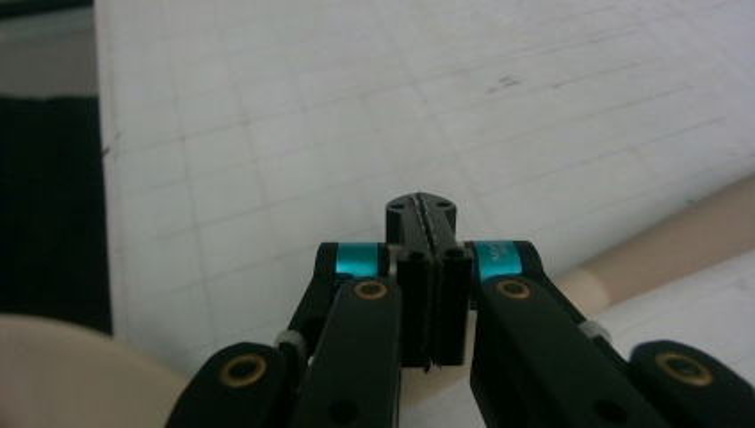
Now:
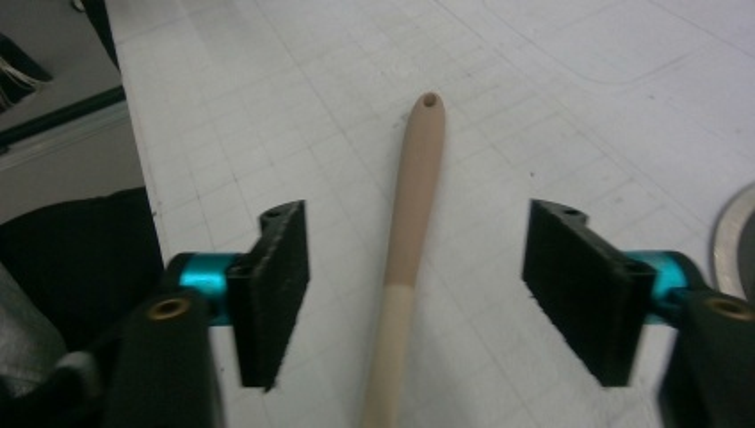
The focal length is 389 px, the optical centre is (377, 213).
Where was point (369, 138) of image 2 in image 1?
[453, 100]
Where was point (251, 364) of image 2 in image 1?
on the gripper
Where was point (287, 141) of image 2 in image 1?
[330, 80]
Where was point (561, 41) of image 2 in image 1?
[723, 21]
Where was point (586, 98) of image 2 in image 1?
out of view
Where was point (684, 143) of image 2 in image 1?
out of view
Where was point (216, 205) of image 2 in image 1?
[208, 156]
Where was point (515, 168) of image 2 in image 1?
[668, 187]
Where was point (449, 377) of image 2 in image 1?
out of view
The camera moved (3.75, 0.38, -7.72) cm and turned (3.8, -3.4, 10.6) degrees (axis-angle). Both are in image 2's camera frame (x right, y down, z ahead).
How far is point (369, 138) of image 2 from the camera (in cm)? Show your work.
Match in image 1: (453, 100)
Lens distortion: small
Corrected for the turn = (453, 100) rotated by (-3.8, 3.4, -10.6) degrees = (456, 112)
Parallax in x = 456 - 369 = 87 px
Pixels from centre = 456 - 377 = 79 px
Depth = (focal length * move right - pixels from centre * move ahead) / parallax = (389 * 3.75 - 79 * (-7.72)) / 87 = (1458.75 - (-609.88)) / 87 = 2068.63 / 87 = 23.8 cm
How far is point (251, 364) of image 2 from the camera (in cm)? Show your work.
Match in image 1: it moves with the camera, so can't triangulate
Depth ~ 6.9 cm
